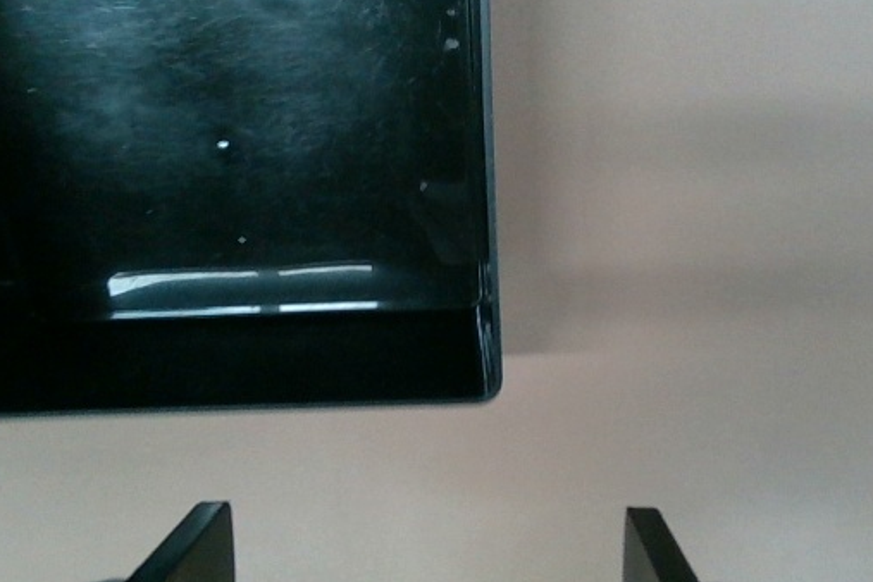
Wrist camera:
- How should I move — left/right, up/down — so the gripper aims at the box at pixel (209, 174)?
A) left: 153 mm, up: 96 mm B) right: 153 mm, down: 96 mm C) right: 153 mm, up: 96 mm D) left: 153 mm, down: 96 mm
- A
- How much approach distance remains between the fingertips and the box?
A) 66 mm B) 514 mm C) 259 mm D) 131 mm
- C
